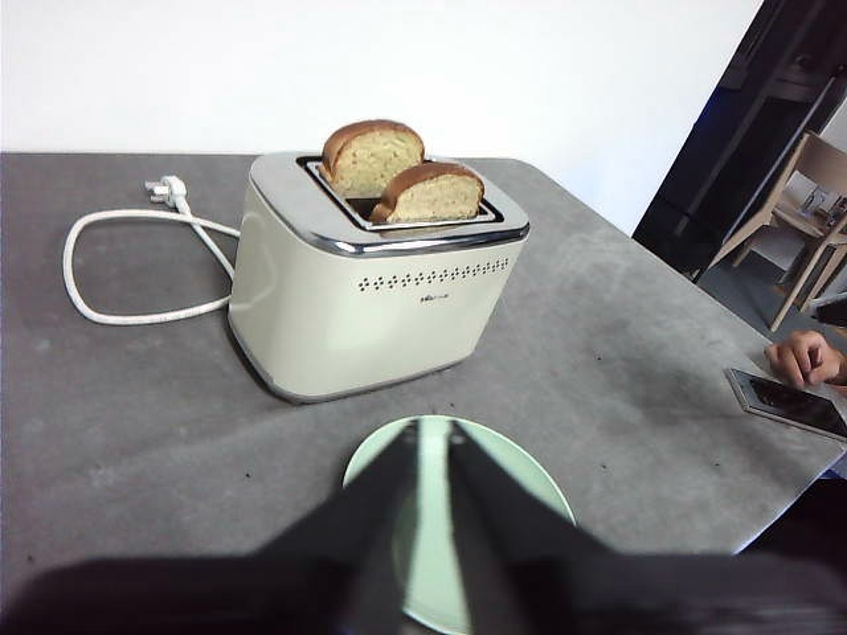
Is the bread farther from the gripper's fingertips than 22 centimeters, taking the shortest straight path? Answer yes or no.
yes

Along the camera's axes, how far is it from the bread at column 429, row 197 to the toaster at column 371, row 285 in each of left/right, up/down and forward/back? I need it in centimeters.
left 4.5, down 7.1, back 1.7

